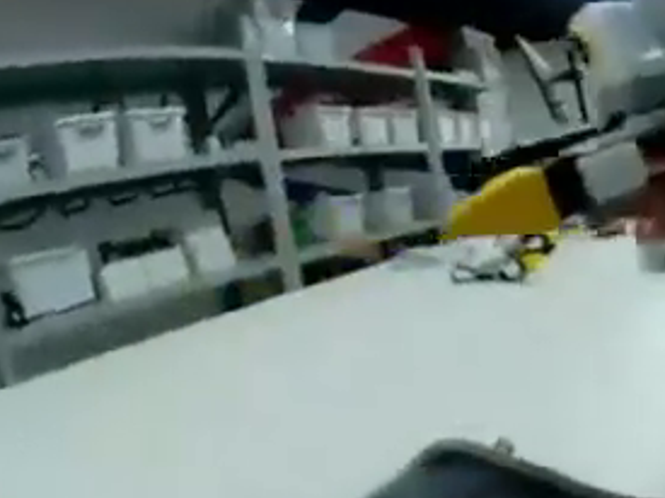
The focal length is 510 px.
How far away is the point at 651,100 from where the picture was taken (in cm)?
24.2

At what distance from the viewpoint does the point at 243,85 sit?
3.283 metres

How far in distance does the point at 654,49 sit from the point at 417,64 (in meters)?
3.805

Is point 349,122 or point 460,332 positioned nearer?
point 460,332

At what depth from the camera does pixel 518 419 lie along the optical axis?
45.3 centimetres

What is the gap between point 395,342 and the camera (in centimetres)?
76.5

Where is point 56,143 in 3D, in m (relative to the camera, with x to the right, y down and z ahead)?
(-1.166, -0.477, 1.957)

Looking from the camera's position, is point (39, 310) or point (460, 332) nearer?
point (460, 332)

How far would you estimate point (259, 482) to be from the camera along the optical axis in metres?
0.418

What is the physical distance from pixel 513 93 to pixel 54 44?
5057 mm

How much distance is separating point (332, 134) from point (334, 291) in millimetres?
2088

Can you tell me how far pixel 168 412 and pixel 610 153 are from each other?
1.897 feet

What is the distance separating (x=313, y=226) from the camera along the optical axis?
3.480m

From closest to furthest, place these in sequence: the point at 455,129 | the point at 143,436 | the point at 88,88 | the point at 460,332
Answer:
the point at 143,436, the point at 460,332, the point at 88,88, the point at 455,129

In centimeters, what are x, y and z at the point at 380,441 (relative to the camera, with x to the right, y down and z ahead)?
(4.6, 18.1, 46.4)

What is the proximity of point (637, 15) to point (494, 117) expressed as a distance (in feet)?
17.742

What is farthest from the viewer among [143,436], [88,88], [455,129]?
[455,129]

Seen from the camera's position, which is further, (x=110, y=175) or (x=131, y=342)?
(x=131, y=342)

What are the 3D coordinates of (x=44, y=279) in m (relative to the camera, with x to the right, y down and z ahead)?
(-1.320, 0.106, 2.114)

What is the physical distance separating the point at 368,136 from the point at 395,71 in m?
0.590

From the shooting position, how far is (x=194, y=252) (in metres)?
2.720

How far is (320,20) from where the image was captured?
4.059 meters

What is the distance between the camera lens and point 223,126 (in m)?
3.305
